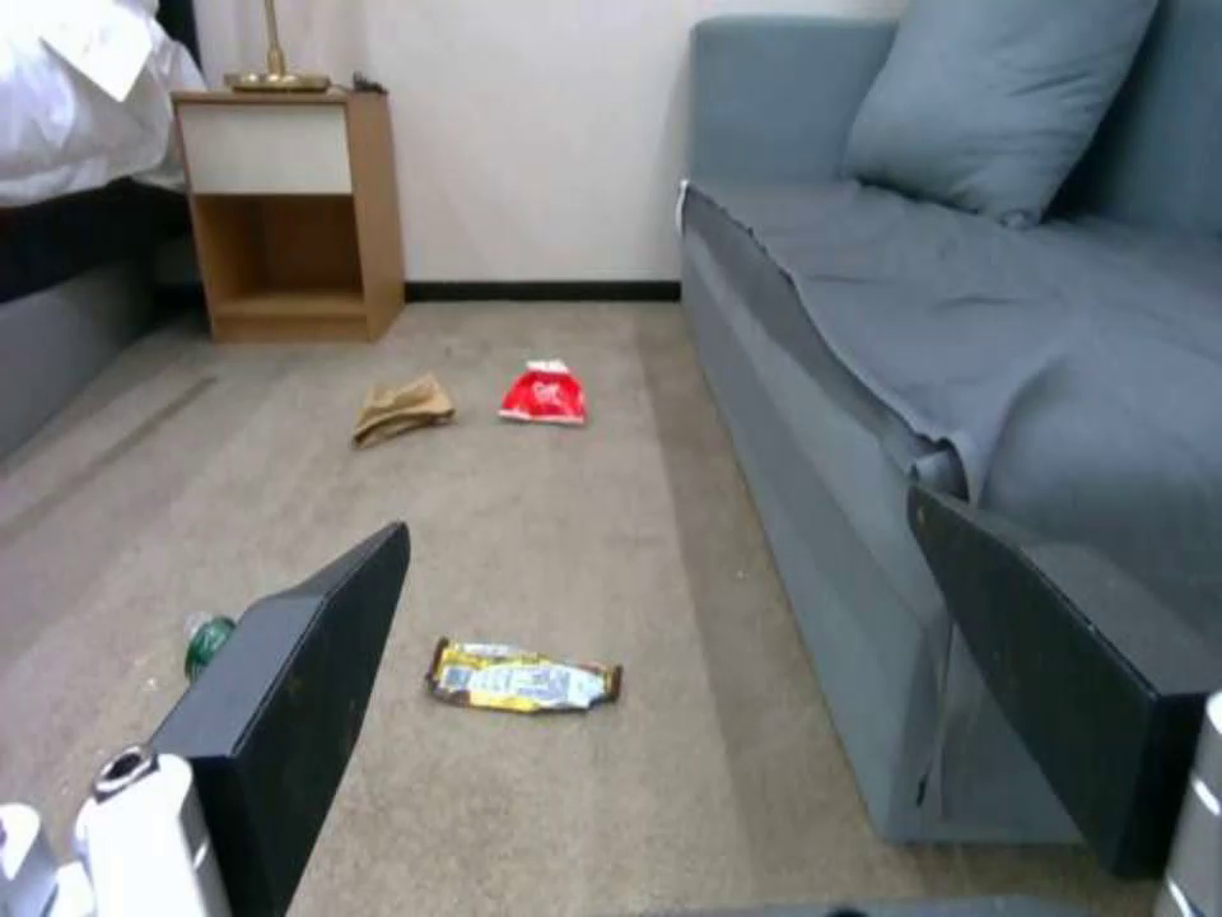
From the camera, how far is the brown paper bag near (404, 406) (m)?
1.147 metres

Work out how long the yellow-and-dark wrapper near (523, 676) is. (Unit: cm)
20.8 centimetres

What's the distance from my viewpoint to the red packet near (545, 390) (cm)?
120.3 centimetres

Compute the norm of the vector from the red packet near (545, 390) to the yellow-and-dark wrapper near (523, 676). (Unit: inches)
23.5 inches

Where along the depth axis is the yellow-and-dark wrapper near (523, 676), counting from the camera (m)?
0.670 metres

